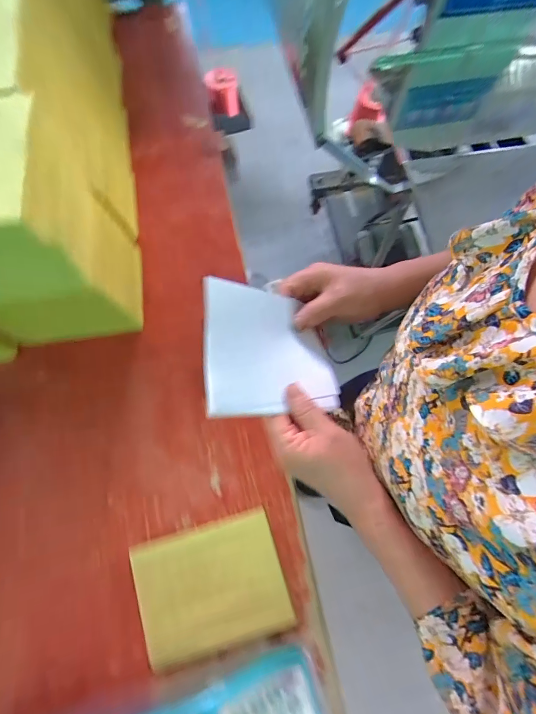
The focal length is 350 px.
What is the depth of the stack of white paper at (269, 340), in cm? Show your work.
Edge pixels: (212, 276), (212, 418)
Actual span: about 13.5 cm
Apparent span = 418 - 276 = 142 px
Distance = focal length * actual span / apparent span = 350 * 13.5 / 142 = 33.3 cm
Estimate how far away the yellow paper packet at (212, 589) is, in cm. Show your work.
Edge pixels: (139, 612), (281, 567)
Actual span: about 16.4 cm
Apparent span = sqrt((281 - 139)^2 + (612 - 567)^2) = 149 px
Distance = focal length * actual span / apparent span = 350 * 16.4 / 149 = 38.5 cm
